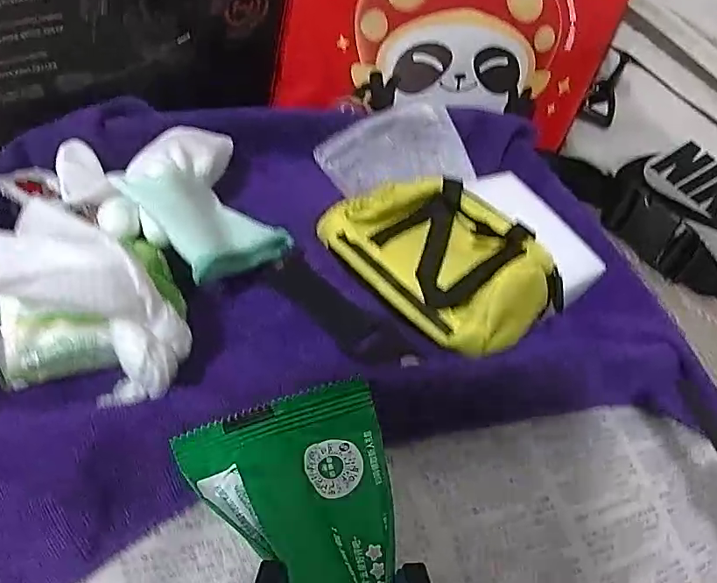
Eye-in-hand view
| viewer distance to pixel x=18, y=544 | 13 cm. |
| estimated depth of the fuzzy purple towel near x=69, y=481 | 14 cm. |
| distance camera to the printed newspaper sheet near x=569, y=534 | 19 cm. |
| the mint-and-white glove near x=193, y=218-the green pack near x=69, y=306 closer to camera | The green pack. |
| pixel x=421, y=315 camera distance | 24 cm. |
| depth of pixel x=608, y=449 | 23 cm. |
